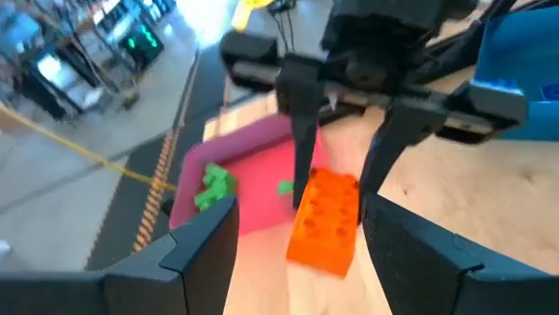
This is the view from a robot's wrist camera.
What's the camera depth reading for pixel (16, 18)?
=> 11.5 ft
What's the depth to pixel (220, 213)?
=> 0.3 ft
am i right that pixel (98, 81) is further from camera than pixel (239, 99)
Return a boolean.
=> true
